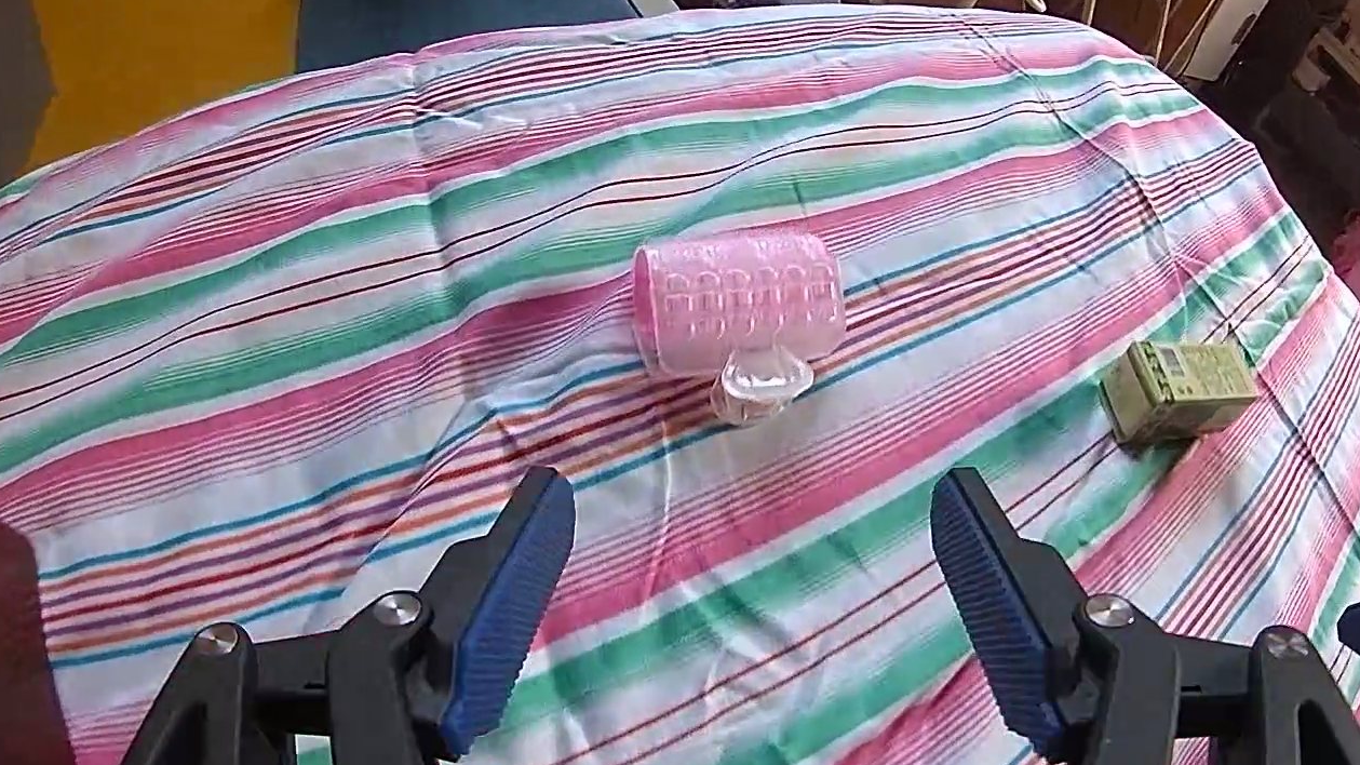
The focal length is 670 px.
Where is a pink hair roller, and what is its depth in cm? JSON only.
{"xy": [736, 305], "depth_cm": 20.2}
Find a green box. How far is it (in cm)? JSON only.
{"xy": [1179, 390], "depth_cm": 22.0}
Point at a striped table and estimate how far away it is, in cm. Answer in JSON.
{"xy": [334, 302], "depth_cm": 19.9}
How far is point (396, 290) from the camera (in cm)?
20.8
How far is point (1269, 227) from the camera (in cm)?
36.8
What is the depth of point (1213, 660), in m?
0.06
